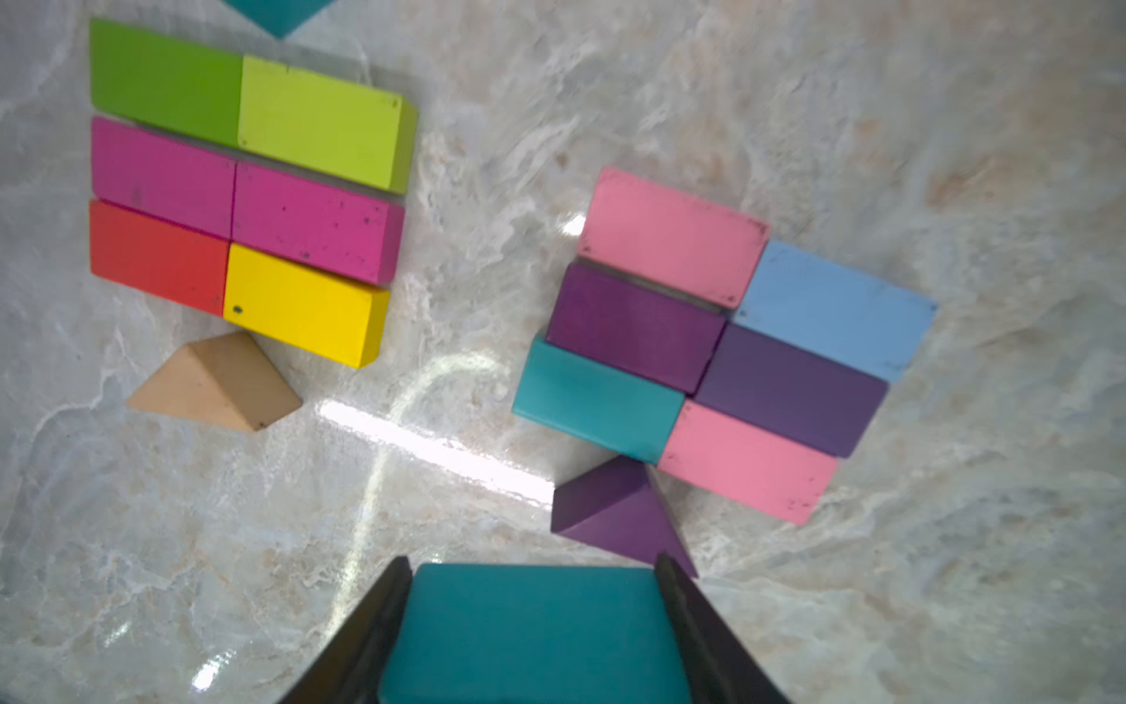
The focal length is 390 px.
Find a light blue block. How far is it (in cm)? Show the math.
Location: (815, 304)
Opposite edges: (752, 280), (919, 343)
Size in pixels = √((919 − 752)² + (343 − 280)²) = 178 px
Physical size ≈ 6.0 cm
Depth = focal length × physical size ÷ size in pixels = 390 × 6.0 ÷ 178 = 13.1 cm
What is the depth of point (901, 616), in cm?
17.3
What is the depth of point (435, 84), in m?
0.144
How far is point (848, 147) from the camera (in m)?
0.137
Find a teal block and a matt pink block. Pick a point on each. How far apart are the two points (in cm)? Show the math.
Teal block: at (580, 397), depth ≈ 15.1 cm
Matt pink block: at (686, 243), depth ≈ 13.5 cm
Difference in the image plane ≈ 6.2 cm
Depth difference = 15.1 − 13.5 = 1.6 cm
Straight-line distance = √(difference in the image plane² + depth difference²) = √(6.2² + 1.6²) = 6.4 cm
